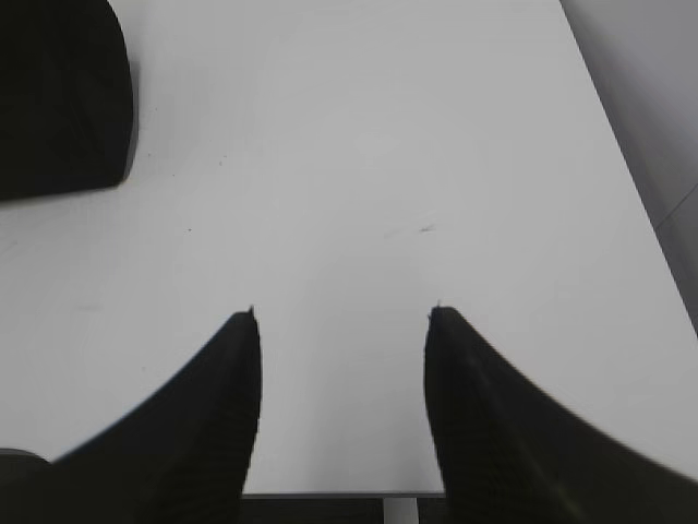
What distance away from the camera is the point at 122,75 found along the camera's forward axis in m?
0.420

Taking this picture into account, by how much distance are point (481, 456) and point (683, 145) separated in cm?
49.6

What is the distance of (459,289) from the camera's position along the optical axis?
384mm

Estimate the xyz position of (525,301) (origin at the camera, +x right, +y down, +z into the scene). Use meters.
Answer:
(0.124, 0.043, 0.384)

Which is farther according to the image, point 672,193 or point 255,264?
point 672,193

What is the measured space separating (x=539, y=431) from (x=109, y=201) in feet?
1.274

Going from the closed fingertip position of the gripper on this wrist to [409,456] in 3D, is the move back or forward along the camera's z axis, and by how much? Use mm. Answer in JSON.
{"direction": "forward", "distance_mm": 207}

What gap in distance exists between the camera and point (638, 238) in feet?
1.372

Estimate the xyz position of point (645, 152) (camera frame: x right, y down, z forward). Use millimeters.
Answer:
(285, -87, 524)

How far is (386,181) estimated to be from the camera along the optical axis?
42.6cm

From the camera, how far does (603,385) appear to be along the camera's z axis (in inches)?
14.07

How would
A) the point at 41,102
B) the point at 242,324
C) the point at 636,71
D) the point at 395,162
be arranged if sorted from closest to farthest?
the point at 242,324, the point at 41,102, the point at 395,162, the point at 636,71

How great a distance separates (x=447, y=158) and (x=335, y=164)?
9.3 cm

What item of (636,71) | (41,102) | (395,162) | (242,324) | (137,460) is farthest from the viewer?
(636,71)

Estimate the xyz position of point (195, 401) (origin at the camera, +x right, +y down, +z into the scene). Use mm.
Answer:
(-24, 24, 81)

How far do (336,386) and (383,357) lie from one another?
37mm

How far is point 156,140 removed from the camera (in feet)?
1.410

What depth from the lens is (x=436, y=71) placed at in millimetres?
490

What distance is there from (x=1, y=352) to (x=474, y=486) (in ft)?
1.147

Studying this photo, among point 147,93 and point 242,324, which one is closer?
point 242,324

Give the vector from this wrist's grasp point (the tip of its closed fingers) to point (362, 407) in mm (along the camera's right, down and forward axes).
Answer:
(8, 79, 219)

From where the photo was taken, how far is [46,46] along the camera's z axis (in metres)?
0.319

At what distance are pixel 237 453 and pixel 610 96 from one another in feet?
1.895

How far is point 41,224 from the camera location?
0.386 meters

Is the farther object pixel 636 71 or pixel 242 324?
pixel 636 71

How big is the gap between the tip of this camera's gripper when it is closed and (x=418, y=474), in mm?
235

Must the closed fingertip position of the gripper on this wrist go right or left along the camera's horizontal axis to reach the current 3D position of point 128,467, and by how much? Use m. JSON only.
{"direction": "left", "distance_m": 0.026}
